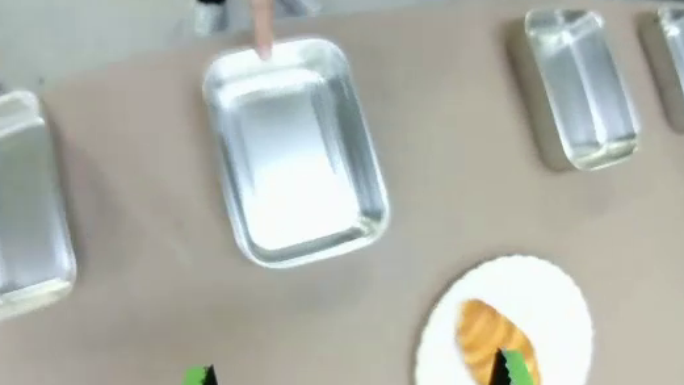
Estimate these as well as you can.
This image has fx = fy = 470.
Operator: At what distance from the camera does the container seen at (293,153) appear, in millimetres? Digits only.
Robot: 440
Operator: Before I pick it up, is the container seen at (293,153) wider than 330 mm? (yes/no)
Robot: no
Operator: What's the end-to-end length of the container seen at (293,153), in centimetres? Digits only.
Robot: 19.5
